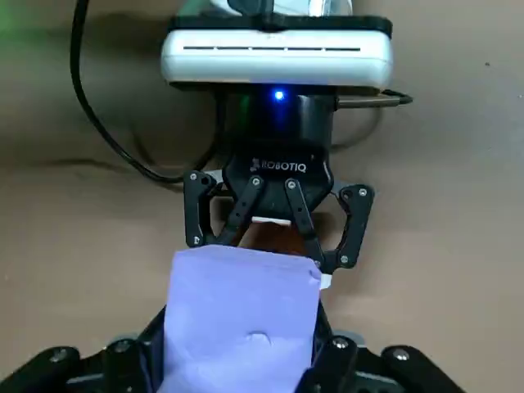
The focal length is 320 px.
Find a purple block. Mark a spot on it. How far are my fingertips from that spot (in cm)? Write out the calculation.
Where the fingertips would meet: pixel (245, 309), depth ≈ 15.6 cm
Purple block: pixel (241, 311), depth ≈ 12.3 cm
Ahead = object depth − fingertip depth = 12.3 − 15.6 = -3.3 cm
Right of the fingertips ≈ 0.0 cm
Down from the fingertips ≈ -1.0 cm
Straight-line distance = √(ahead² + right² + down²) = √((-3.3)² + 0.0² + (-1.0)²) = 3.4 cm
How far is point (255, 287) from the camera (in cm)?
12.4
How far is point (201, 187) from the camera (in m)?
0.216
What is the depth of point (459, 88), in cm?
28.0
